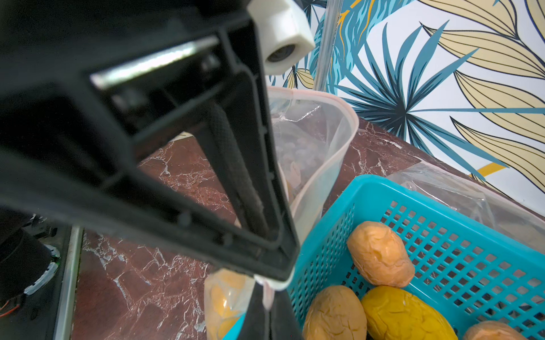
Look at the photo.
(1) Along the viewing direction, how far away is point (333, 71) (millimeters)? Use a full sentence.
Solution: From the viewpoint of this photo, point (333, 71) is 685 millimeters away.
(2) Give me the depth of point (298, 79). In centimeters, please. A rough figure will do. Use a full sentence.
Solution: Measured from the camera, point (298, 79) is 69 centimeters away.
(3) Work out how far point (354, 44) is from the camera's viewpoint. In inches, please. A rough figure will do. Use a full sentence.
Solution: From the viewpoint of this photo, point (354, 44) is 23 inches away.
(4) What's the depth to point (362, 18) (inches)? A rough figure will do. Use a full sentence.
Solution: Point (362, 18) appears at a camera distance of 22 inches.
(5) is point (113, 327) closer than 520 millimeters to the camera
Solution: yes
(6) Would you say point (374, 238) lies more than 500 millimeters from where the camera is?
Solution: no
